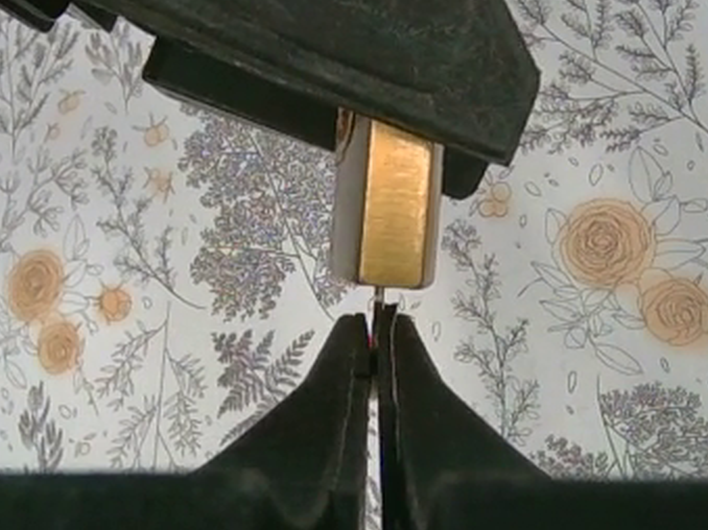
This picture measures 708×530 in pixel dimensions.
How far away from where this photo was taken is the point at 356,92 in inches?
3.97

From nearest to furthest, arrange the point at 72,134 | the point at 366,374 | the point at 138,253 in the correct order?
the point at 366,374 < the point at 138,253 < the point at 72,134

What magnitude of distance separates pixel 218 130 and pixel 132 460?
171 mm

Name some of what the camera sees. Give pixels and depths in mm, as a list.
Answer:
- thin key (383, 316): 141 mm
- padlock (389, 203): 109 mm

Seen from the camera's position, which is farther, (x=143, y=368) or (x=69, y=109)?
(x=69, y=109)

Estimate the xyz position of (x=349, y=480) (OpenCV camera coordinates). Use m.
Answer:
(0.000, 0.020, 0.078)

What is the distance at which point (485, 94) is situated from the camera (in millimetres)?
102

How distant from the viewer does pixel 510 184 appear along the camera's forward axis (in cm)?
36.4

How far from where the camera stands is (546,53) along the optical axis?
0.371 m

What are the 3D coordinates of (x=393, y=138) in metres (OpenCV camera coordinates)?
(0.005, -0.017, 0.108)

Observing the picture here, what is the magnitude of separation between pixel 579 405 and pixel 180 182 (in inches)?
9.12

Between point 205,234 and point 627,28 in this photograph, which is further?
point 205,234

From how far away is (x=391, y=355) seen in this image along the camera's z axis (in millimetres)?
120

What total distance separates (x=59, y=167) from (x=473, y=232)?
24.6cm

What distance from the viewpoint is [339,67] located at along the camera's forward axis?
0.100 meters

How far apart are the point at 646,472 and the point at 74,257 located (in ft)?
1.010

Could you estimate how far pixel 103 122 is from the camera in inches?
18.25

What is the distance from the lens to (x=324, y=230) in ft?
1.295
